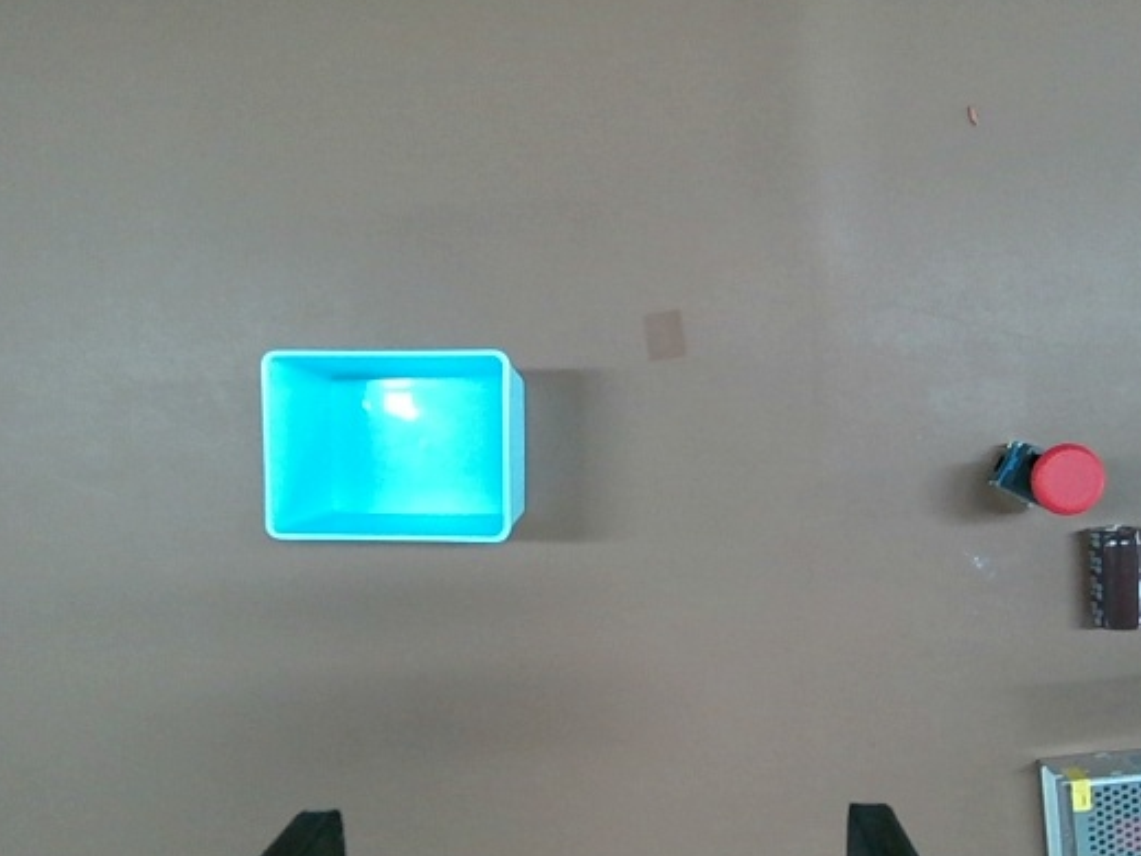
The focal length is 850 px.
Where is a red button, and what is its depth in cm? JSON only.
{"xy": [1069, 472], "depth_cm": 45.0}
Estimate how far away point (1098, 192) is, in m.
0.519
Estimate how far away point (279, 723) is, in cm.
57.3
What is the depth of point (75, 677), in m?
0.578
